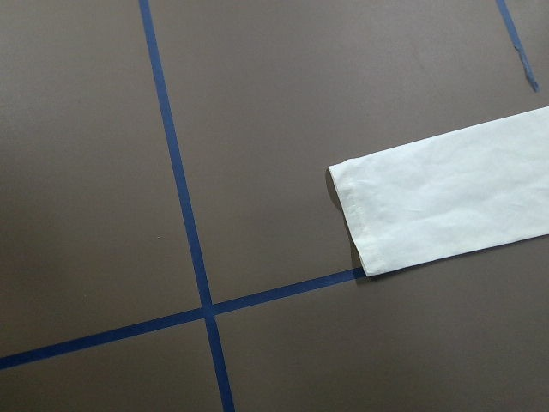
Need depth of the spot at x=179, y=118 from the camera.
Estimated at 0.406 m.
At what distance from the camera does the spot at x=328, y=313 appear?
I'd estimate 0.382 m.
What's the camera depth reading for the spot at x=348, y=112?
It's about 0.422 m away.
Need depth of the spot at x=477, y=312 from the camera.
Roughly 0.394 m.
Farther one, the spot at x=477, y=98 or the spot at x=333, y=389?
The spot at x=477, y=98 is more distant.
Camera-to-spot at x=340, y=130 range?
The camera is 0.418 m from the spot at x=340, y=130.
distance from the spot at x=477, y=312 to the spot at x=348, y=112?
I'd say 0.240 m.
